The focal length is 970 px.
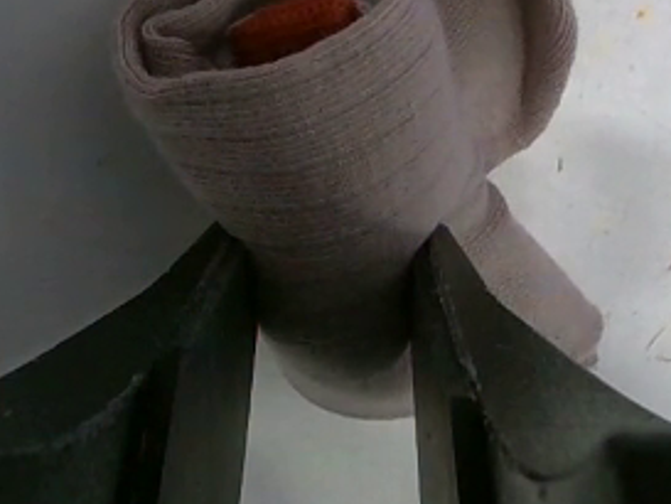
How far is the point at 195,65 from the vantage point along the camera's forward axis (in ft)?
0.427

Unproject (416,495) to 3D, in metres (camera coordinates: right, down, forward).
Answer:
(0.021, 0.061, 0.253)

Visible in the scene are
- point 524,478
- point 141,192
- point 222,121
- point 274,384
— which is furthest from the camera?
point 274,384

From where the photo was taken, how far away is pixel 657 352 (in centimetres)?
29.9

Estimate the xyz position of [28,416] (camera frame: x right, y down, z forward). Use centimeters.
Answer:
(-2.3, 1.2, 7.6)

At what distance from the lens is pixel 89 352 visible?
0.309ft

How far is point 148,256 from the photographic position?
0.531 ft

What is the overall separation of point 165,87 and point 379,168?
0.030 meters

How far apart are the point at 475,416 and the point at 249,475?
0.452 feet

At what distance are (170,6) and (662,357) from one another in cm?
22.1

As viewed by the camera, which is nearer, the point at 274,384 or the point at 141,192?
the point at 141,192

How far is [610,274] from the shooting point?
10.11 inches

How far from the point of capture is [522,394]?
0.273 feet

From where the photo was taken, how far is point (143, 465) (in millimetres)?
76

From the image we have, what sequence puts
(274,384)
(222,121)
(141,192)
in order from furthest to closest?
(274,384)
(141,192)
(222,121)

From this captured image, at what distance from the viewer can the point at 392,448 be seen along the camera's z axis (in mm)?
235

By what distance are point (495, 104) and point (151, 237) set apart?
0.063m

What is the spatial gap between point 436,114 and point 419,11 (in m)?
0.015

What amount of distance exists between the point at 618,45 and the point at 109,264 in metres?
0.122

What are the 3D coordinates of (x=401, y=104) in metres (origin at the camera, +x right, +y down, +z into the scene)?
(0.009, -0.020, 0.126)

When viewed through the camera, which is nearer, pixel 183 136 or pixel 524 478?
pixel 524 478

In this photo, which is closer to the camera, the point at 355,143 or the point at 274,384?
the point at 355,143

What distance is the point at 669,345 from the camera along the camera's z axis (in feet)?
0.986
